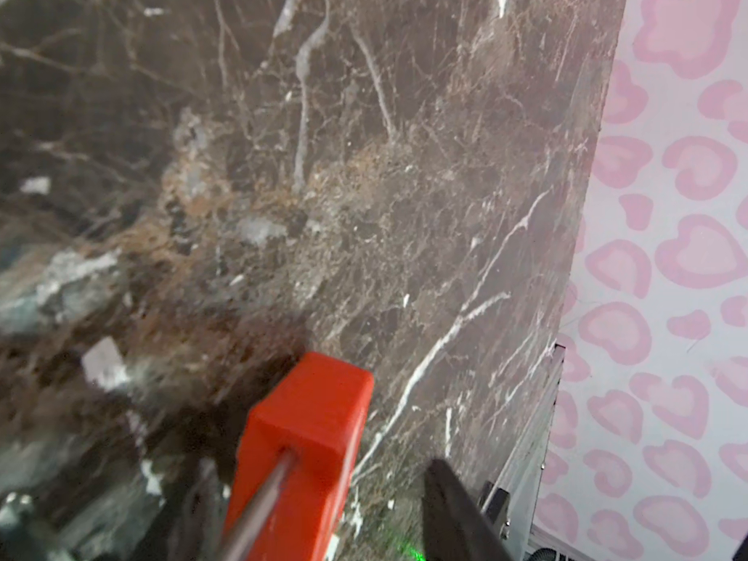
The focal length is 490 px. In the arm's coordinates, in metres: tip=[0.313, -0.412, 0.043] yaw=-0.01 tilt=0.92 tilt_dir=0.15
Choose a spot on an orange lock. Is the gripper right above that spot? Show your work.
Orange lock: pixel (309, 419)
Going straight down, the gripper lands at: (293, 477)
Error right in the image ≈ 0.011 m
Error up in the image ≈ 0.004 m
Image right, in the arm's axes = (cos(yaw), sin(yaw)) = (cos(-0.01), sin(-0.01)) = (1.000, -0.010)
Image up, in the arm's axes = (-sin(yaw), cos(yaw)) = (0.010, 1.000)
Move = error right × image right + error up × image up = 0.011 × (1.000, -0.010) + 0.004 × (0.010, 1.000) = (0.011, 0.004) m
New position = tip + move = (0.313, -0.412) + (0.011, 0.004) = (0.324, -0.408) m
Distance to move = √(0.011² + 0.004²) = 0.012 m
Lined up (within 0.02 m)? 0.012 < 0.02, so yes
